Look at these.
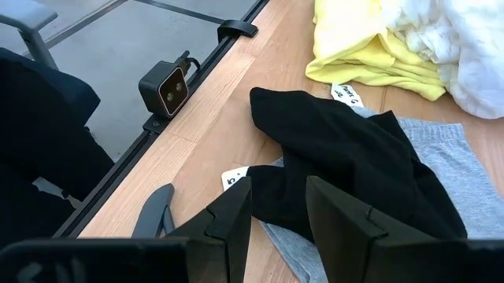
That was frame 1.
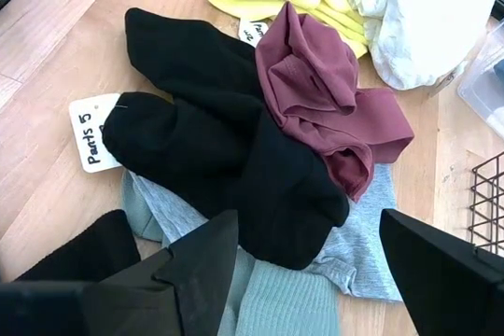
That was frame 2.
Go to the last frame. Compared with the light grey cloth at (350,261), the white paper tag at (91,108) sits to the left in the photo.
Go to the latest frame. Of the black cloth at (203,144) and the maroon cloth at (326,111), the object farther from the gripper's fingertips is the maroon cloth.
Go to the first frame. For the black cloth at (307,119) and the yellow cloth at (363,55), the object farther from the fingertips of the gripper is the yellow cloth.
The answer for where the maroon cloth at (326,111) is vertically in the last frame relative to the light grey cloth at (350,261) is up.
